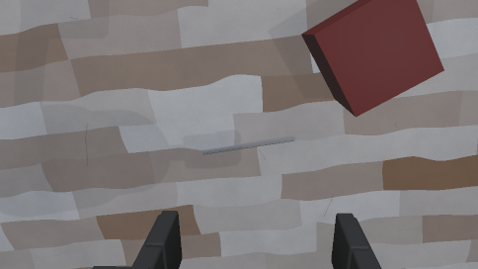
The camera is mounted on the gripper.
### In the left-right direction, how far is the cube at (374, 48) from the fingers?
My estimate is 2.4 inches right.

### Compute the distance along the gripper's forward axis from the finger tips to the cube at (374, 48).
2.5 inches forward.

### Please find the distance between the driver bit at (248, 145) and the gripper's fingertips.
4.3 inches, roughly.

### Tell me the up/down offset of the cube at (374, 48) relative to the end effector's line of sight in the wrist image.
I'd say 2.7 inches up.

